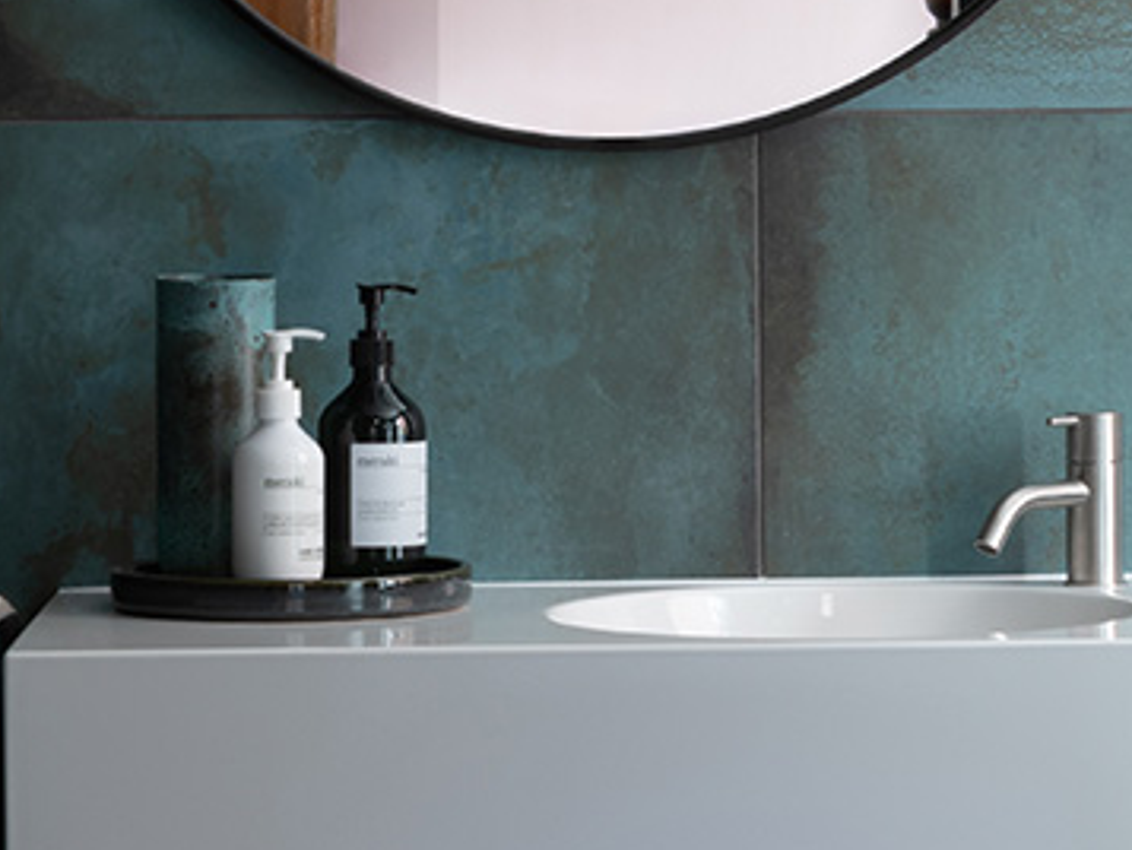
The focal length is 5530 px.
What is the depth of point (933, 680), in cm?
354.9
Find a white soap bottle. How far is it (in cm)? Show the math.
Pixel: (277, 474)
Endpoints: (274, 575), (283, 328)
Size in pixels = √((283 - 274)² + (575 - 328)²) = 247 px
Real size ≈ 16.8 cm
Depth = focal length · real size / size in pixels = 5530 · 16.8 / 247 = 376.1 cm
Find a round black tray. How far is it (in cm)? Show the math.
Pixel: (293, 594)
Endpoints: (106, 597), (467, 591)
Size in pixels = √((467 - 106)² + (597 - 591)²) = 361 px
Real size ≈ 24.5 cm
Depth = focal length · real size / size in pixels = 5530 · 24.5 / 361 = 375.3 cm
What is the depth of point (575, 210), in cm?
394.7
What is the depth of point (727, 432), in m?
3.959
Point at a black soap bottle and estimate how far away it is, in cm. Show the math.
Pixel: (372, 448)
Endpoints: (372, 562), (385, 277)
Size in pixels = √((385 - 372)² + (562 - 277)²) = 285 px
Real size ≈ 19.6 cm
Depth = focal length · real size / size in pixels = 5530 · 19.6 / 285 = 380.3 cm
